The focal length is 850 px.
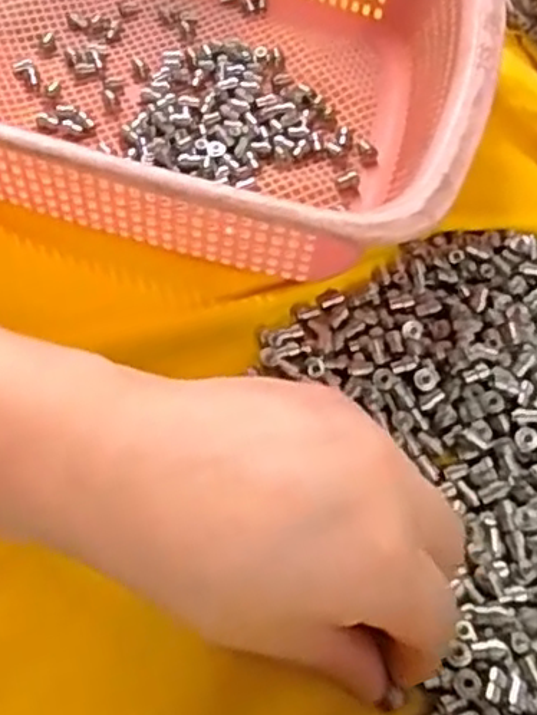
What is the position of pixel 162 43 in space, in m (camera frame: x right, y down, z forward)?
(-0.053, -0.159, 0.412)

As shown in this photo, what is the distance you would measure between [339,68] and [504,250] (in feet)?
0.410

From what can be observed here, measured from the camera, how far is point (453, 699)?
0.286 m

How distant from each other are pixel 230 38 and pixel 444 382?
0.675 feet

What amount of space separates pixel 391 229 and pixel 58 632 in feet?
0.535

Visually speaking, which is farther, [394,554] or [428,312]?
[428,312]

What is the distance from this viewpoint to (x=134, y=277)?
0.353 m

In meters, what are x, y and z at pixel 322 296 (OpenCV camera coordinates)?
(0.022, -0.026, 0.355)

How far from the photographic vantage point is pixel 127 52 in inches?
16.02

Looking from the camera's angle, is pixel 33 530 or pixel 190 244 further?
pixel 190 244

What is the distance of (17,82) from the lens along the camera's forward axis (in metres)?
0.386

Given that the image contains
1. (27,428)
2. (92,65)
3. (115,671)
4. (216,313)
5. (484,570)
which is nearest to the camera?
(27,428)

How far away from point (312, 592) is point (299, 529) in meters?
0.016

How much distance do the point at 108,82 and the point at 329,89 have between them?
0.108m

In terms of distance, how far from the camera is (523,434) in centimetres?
32.7

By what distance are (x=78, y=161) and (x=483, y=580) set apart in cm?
19.2

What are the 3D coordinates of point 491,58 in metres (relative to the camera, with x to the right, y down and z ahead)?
(0.088, -0.117, 0.327)

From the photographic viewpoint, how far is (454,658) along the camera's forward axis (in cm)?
28.9

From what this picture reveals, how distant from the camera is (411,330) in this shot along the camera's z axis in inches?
13.64

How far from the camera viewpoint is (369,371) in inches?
13.23

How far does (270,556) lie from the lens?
0.226m

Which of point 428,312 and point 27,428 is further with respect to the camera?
point 428,312

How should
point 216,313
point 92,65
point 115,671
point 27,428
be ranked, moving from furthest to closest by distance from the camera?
point 92,65 > point 216,313 > point 115,671 > point 27,428
